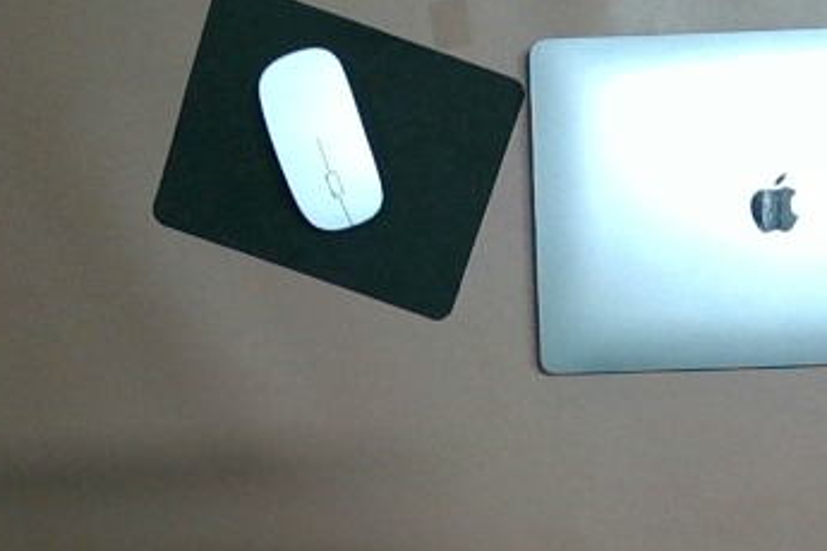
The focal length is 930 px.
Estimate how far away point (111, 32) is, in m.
0.591
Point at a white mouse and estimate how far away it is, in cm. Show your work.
Location: (312, 123)
Edges: (291, 53), (348, 225)
Span in the image = sqrt((348 - 291)^2 + (225 - 53)^2) = 181 px
Physical span: about 11.1 cm
Depth = focal length * physical span / span in the image = 930 * 11.1 / 181 = 57.0 cm
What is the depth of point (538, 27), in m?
0.584
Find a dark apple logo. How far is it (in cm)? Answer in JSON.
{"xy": [773, 202], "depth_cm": 59.4}
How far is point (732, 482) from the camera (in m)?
0.634
